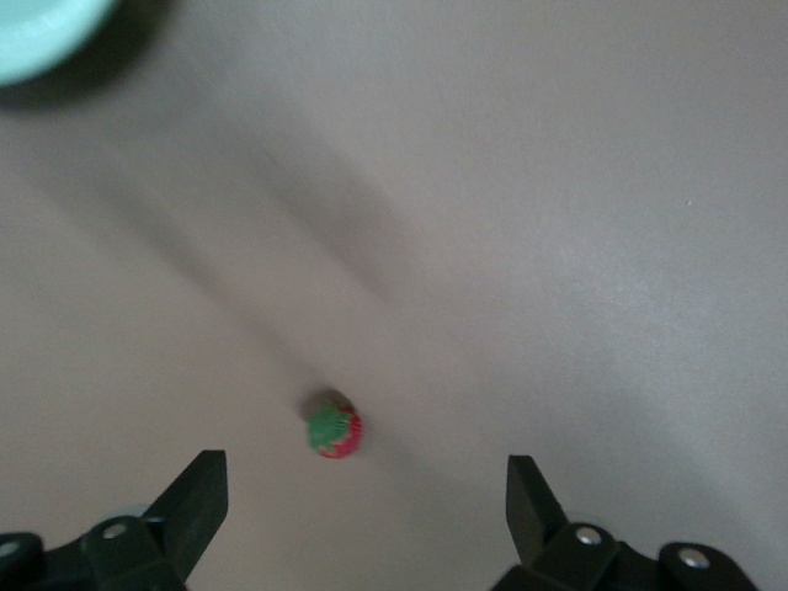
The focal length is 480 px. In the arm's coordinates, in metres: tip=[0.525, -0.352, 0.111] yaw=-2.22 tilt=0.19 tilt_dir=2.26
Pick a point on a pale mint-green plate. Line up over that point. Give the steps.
Pale mint-green plate: at (42, 31)
Going straight down, the gripper lands at: (388, 352)
Gap right in the image ~ -0.162 m
Gap up in the image ~ 0.170 m
Image right, in the arm's axes = (cos(yaw), sin(yaw)) = (cos(-2.22), sin(-2.22)) = (-0.605, -0.797)
Image up, in the arm's axes = (-sin(yaw), cos(yaw)) = (0.797, -0.605)
Move = gap right * image right + gap up * image up = -0.162 * (-0.605, -0.797) + 0.170 * (0.797, -0.605) = (0.234, 0.026) m
New position = tip + move = (0.525, -0.352) + (0.234, 0.026) = (0.759, -0.326) m
Distance to move = sqrt(0.234**2 + 0.026**2) = 0.235 m
Lined up already (within 0.02 m)? 0.235 >= 0.02, so no
